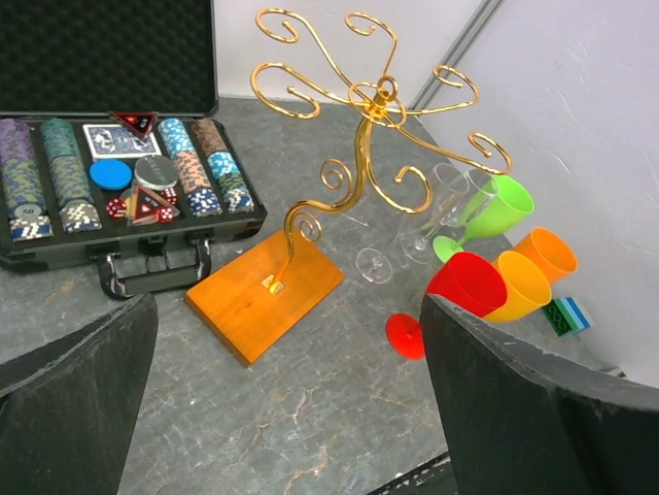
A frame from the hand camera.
> For the point at (x=170, y=314) and the point at (x=426, y=235), which is farther from the camera?
point at (x=426, y=235)
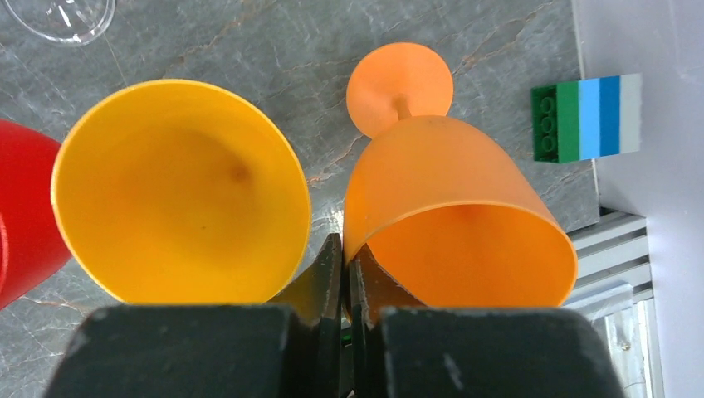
> For the point at (x=412, y=331) and the point at (x=633, y=161), which is farther from the camera?
point at (x=633, y=161)
